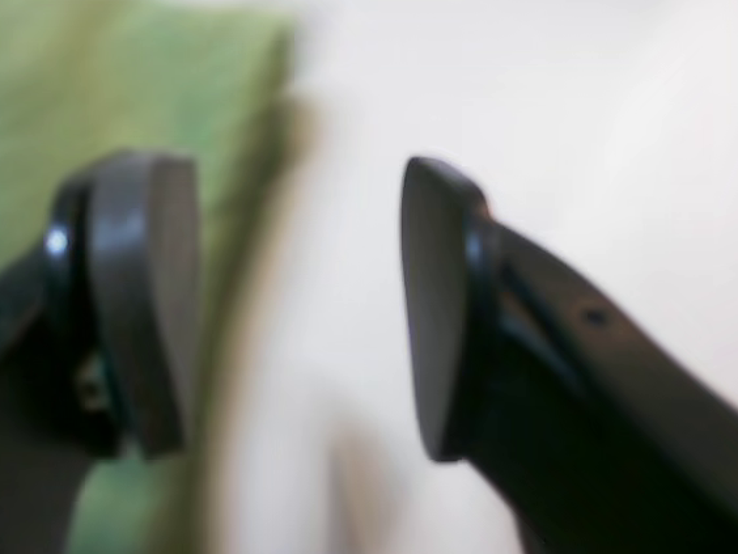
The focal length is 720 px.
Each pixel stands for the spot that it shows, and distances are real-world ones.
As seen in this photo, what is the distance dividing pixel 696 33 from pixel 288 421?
21.8 centimetres

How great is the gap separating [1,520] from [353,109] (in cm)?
15.9

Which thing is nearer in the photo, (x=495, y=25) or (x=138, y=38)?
(x=138, y=38)

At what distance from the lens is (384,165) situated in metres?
0.214

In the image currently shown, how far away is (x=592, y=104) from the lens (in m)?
0.257

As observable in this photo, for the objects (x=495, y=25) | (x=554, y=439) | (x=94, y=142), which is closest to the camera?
(x=554, y=439)

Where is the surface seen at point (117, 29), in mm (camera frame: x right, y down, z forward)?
(-65, -64, 177)

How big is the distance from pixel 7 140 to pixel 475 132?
0.454 feet

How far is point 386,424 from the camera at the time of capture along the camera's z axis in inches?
8.23

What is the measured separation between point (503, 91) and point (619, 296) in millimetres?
82

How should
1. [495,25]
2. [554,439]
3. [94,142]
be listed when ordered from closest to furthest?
[554,439] < [94,142] < [495,25]

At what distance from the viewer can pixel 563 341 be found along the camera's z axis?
78mm

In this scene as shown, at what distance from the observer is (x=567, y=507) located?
0.258 ft

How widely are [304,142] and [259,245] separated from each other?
1.29 inches

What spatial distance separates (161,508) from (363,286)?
0.081 metres

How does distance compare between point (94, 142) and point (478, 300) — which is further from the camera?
point (94, 142)

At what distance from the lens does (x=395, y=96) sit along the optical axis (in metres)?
0.217

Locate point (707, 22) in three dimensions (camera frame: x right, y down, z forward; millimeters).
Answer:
(130, -99, 290)

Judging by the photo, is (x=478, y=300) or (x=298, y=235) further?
(x=298, y=235)

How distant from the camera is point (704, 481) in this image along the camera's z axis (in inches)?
2.34

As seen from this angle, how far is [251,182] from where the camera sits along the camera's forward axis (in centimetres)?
19.2

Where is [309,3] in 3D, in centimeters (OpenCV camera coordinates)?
(-1.8, -7.9, 20.5)

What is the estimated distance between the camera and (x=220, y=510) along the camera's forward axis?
183 millimetres
